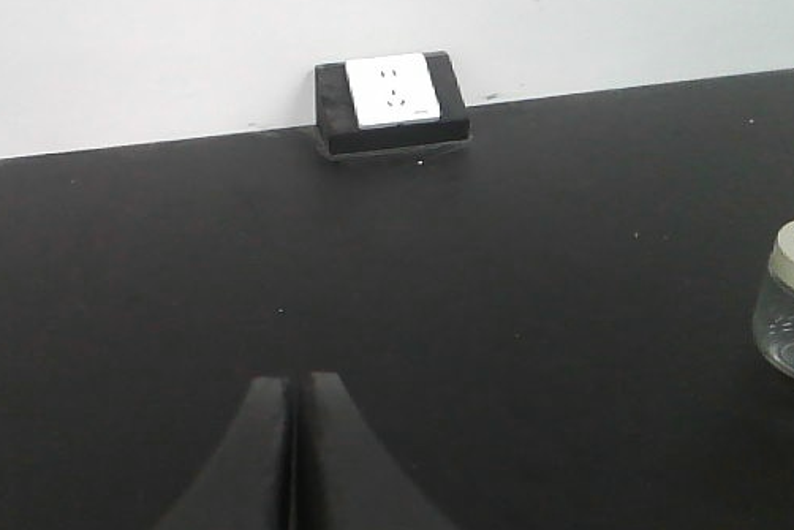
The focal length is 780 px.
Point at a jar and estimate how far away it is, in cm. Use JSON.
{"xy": [793, 301], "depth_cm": 44.2}
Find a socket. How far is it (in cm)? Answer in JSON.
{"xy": [391, 95], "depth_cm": 80.3}
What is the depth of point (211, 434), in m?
0.460
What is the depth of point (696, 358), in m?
0.490
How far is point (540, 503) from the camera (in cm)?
40.2
